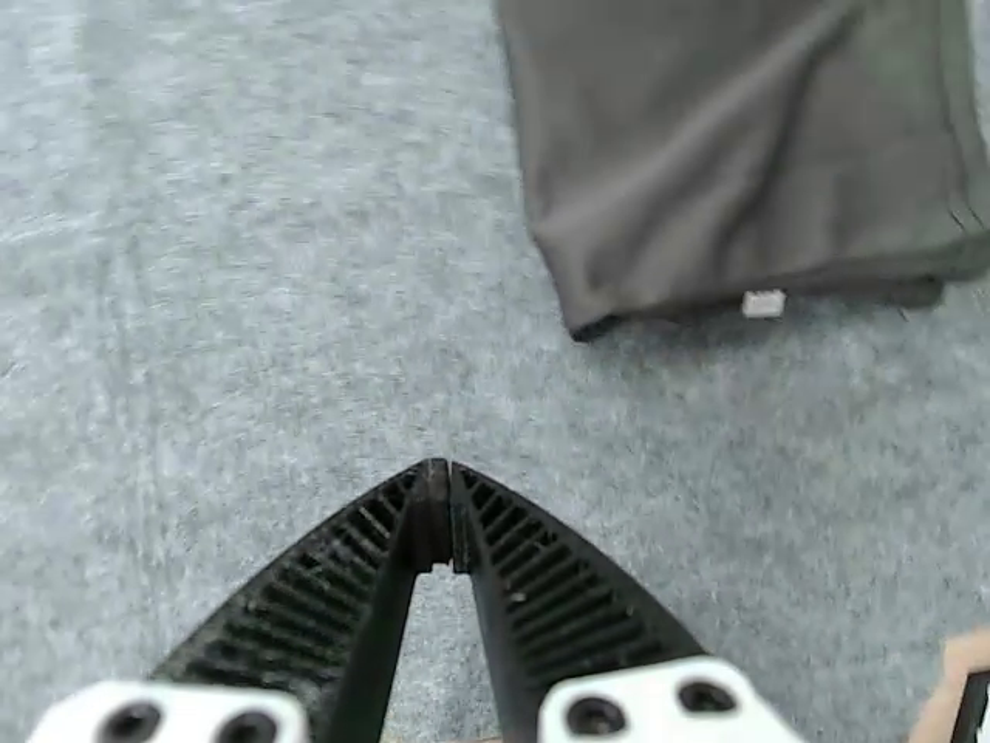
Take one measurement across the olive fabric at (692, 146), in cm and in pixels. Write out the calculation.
True size ≈ 18.8 cm
Opposite edges: (522, 170), (974, 107)
Size in pixels = sqrt((974 - 522)^2 + (170 - 107)^2) = 456 px
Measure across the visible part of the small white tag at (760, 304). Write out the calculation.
True size ≈ 1.6 cm
Opposite edges: (743, 304), (785, 304)
Size in pixels = 785 - 743 = 42 px
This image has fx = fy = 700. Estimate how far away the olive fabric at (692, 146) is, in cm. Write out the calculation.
Distance from the camera = focal length * true size / size in pixels = 700 * 18.8 / 456 = 28.9 cm
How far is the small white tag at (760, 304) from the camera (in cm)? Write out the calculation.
Distance from the camera = focal length * true size / size in pixels = 700 * 1.6 / 42 = 26.7 cm
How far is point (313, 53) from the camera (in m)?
0.302
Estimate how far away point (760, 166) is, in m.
0.279
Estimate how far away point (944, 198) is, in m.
0.282
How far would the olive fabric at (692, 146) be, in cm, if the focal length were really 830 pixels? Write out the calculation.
Distance from the camera = focal length * true size / size in pixels = 830 * 18.8 / 456 = 34.2 cm
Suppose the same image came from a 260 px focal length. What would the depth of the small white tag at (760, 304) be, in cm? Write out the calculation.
Distance from the camera = focal length * true size / size in pixels = 260 * 1.6 / 42 = 9.9 cm
